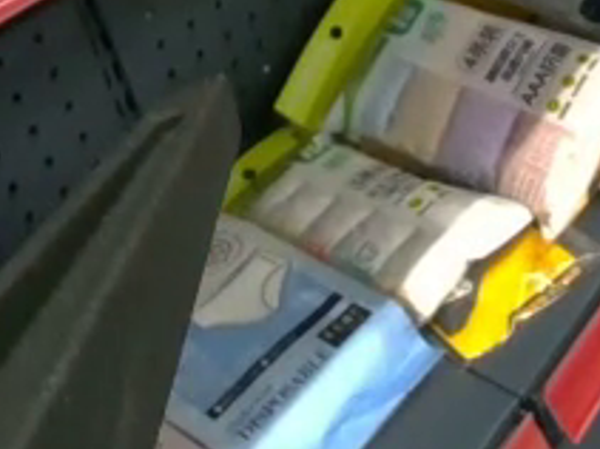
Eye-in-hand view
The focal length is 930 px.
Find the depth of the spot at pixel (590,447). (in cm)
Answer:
~90.2 cm
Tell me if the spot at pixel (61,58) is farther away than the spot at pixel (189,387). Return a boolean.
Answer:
true
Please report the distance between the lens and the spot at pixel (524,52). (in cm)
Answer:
~59.5 cm
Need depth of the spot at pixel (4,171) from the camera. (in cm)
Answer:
~59.2 cm
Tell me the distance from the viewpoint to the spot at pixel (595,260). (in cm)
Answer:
~56.7 cm
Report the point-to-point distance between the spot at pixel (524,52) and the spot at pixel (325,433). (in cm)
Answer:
~27.1 cm
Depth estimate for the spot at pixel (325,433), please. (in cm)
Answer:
~49.8 cm
